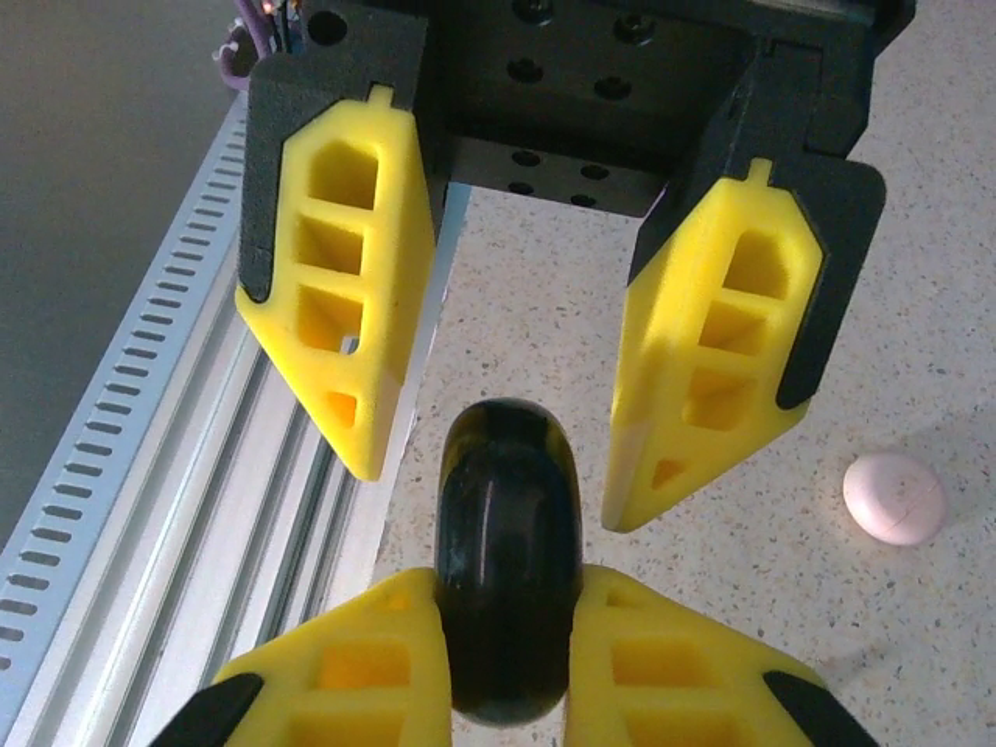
the pale pinkish round case near (894,498) width estimate:
4.8 cm.
distance the black round charging case near (501,576) to the pale pinkish round case near (894,498):
30.0 cm.
the pale pinkish round case near (894,498) depth (from camera):
29.9 cm.
